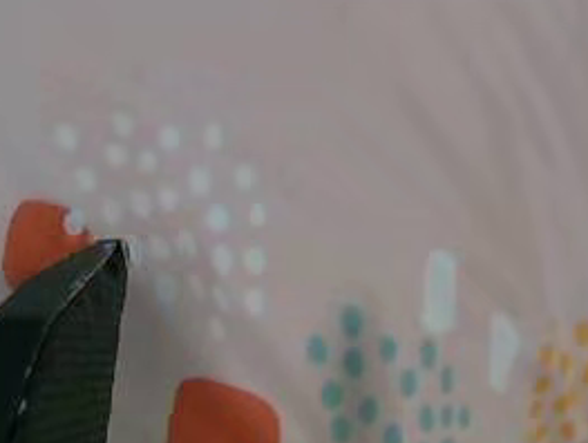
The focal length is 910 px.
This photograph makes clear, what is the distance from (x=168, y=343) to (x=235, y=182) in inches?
1.98

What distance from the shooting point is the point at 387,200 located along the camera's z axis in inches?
11.06

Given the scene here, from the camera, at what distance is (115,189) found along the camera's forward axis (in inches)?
10.03

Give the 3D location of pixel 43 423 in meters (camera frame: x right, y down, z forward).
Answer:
(-0.023, 0.018, 0.084)

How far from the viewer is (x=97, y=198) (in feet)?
0.829

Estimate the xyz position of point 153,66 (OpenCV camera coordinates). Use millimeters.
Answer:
(-42, -47, 271)

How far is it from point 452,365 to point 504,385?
24 mm

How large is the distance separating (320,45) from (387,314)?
0.088m

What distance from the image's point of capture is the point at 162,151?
0.262 metres

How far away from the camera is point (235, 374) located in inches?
9.85

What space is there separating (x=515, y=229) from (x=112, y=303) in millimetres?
216

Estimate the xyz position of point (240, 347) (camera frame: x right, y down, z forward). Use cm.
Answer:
(-1.5, 3.4, 25.3)

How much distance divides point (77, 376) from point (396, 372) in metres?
0.187

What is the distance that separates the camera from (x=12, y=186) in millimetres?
248

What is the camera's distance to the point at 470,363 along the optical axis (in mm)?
287

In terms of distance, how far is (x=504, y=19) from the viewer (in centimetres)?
32.3

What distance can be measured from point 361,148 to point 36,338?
203mm

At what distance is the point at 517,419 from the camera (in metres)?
0.299
